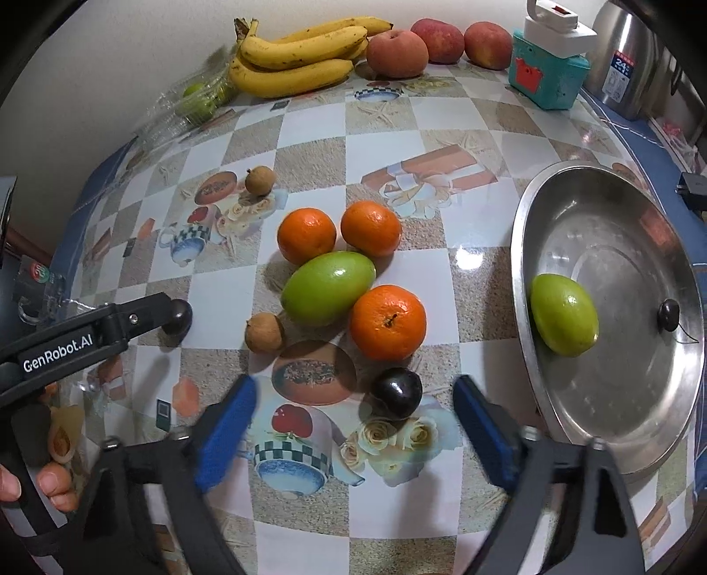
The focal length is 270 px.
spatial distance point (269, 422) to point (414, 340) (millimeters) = 102
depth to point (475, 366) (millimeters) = 143
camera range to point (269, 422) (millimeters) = 153
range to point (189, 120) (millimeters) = 280
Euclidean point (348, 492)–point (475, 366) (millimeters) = 106
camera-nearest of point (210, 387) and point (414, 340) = point (414, 340)
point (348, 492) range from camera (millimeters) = 133
